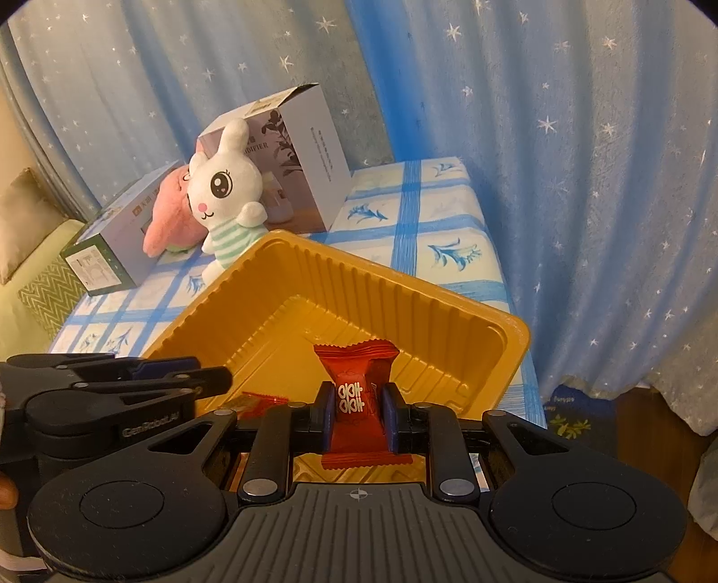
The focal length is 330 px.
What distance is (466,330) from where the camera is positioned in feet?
0.716

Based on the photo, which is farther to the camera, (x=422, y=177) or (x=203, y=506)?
(x=422, y=177)

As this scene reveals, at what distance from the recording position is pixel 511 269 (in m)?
0.625

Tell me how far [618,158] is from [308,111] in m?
0.440

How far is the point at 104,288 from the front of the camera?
532mm

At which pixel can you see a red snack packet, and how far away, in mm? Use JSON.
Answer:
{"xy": [356, 380], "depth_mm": 135}

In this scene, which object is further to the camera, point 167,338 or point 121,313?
point 121,313

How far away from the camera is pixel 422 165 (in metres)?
0.512

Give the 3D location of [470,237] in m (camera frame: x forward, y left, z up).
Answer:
(0.355, -0.126, 0.082)

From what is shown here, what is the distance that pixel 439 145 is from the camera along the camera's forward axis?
1.696ft

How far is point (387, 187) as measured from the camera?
487 millimetres

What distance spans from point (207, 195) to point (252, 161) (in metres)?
0.077

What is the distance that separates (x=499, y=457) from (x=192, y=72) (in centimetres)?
79.4

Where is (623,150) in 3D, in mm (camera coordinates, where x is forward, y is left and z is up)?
(323, -375, 226)

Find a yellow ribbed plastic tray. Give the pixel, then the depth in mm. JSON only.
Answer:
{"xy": [359, 262], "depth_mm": 267}

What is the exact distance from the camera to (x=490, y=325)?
200mm

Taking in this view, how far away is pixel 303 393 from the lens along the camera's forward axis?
28.0 centimetres

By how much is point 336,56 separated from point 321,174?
22.0 centimetres

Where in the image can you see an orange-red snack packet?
(260,402)
